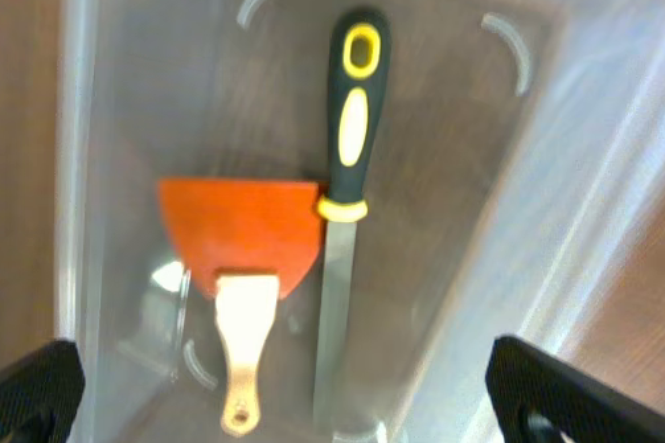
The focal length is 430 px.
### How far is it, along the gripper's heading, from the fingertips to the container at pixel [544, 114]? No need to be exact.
approximately 13 cm

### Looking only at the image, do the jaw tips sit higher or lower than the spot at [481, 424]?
higher

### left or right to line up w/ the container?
right

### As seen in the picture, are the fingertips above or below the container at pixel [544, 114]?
below

